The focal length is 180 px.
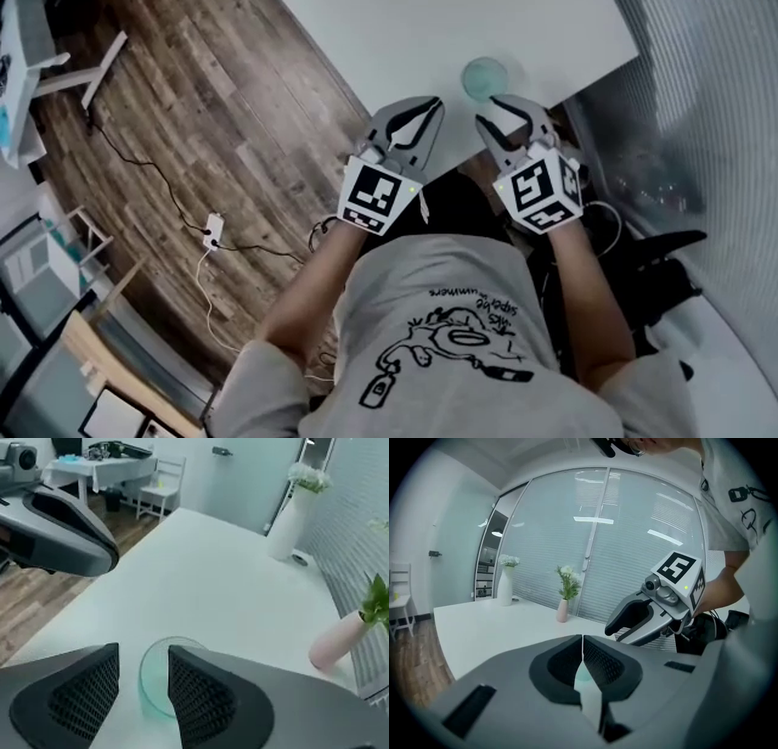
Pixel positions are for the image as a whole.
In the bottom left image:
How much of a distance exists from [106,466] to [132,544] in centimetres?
80.4

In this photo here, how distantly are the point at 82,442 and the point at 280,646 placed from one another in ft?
10.671

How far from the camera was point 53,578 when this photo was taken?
1.085m

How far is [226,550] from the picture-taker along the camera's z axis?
21.45 inches

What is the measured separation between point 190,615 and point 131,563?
0.179 meters

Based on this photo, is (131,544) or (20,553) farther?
(131,544)

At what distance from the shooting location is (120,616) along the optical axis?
294 mm

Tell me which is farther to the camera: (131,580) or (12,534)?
(131,580)

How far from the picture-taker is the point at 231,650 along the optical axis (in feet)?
1.056

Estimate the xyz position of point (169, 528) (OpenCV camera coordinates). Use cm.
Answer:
(-7.6, -20.5, 54.2)

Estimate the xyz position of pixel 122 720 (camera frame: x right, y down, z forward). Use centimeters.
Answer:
(-8.0, 16.6, 20.1)

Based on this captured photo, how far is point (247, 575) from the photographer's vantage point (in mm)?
486

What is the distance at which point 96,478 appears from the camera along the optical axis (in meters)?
1.093

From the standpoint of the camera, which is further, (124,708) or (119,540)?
(119,540)

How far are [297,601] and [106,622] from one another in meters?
0.458

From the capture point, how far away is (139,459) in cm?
148.3

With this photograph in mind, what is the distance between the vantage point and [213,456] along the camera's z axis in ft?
5.426
